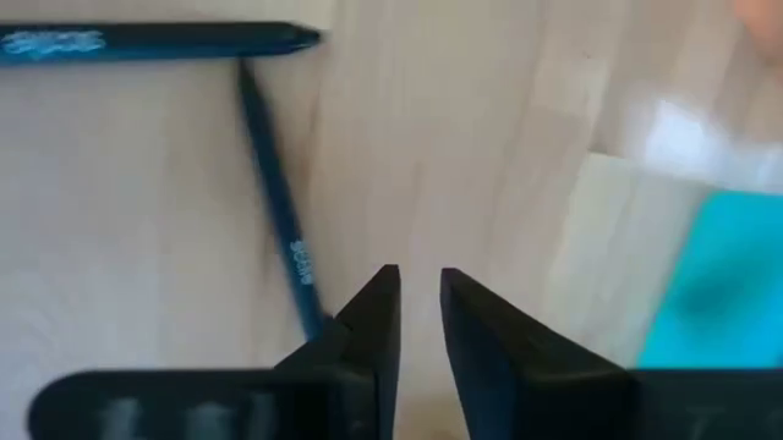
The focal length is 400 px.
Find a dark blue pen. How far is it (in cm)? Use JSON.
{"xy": [253, 105], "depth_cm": 13.7}
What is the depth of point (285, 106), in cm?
14.1
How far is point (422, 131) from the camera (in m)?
0.16
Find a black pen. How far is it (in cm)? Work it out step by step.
Position in the image: (33, 42)
Edges: (160, 23), (160, 59)
Size in pixels = 59 − 23 = 36 px
Actual size ≈ 1.0 cm
Depth = focal length × actual size / size in pixels = 400 × 1.0 / 36 = 11.1 cm
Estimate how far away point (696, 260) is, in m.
0.26
